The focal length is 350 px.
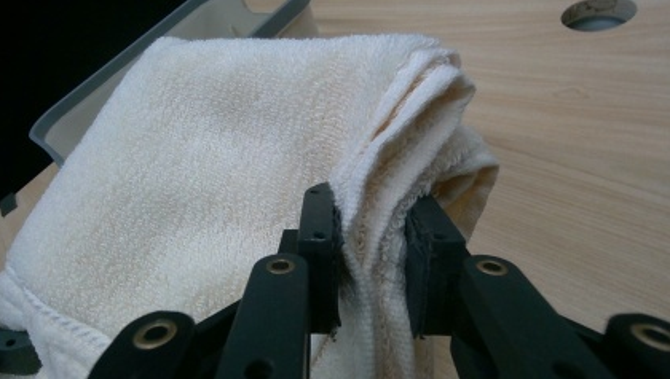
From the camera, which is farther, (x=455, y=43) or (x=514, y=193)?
(x=455, y=43)

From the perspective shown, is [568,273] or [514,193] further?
[514,193]

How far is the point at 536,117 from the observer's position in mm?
242

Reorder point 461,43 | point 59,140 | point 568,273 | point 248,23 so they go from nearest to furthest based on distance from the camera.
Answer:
point 568,273 < point 461,43 < point 59,140 < point 248,23

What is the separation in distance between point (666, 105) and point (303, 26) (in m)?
0.276

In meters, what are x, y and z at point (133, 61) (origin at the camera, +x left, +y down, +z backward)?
(0.225, -0.143, -0.383)

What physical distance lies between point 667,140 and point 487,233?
0.381 ft

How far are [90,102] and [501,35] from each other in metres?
0.416

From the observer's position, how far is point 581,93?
0.241m

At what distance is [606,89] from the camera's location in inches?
9.27

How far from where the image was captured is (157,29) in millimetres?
394

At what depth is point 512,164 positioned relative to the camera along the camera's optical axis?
0.744 ft

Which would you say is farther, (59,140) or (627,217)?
(59,140)

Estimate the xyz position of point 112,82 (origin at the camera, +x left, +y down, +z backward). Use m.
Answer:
(0.243, -0.118, -0.375)

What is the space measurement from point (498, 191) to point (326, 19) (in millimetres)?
346

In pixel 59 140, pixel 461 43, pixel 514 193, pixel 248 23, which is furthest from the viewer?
pixel 248 23

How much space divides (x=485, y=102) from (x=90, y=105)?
39.0 cm

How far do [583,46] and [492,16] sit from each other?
9.5cm

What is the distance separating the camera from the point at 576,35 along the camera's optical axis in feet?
0.906

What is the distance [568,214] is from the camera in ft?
0.639

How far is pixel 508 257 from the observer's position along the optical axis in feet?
0.631

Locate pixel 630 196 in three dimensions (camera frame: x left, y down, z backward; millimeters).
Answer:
(-162, 4, -189)

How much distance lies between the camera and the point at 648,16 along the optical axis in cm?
26.2
